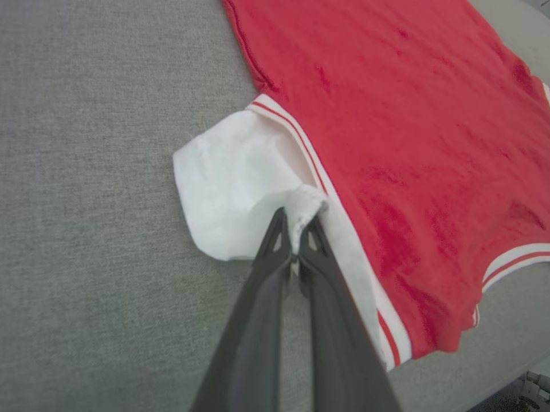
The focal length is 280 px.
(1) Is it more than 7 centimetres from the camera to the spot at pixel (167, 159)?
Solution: yes
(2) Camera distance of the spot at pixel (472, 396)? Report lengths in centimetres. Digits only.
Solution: 16.9
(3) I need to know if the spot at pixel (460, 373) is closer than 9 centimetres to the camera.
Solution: no
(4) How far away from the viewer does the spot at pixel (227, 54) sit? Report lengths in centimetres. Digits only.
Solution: 18.1
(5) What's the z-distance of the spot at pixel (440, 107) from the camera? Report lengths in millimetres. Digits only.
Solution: 225
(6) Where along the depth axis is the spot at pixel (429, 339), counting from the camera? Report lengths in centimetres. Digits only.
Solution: 14.2
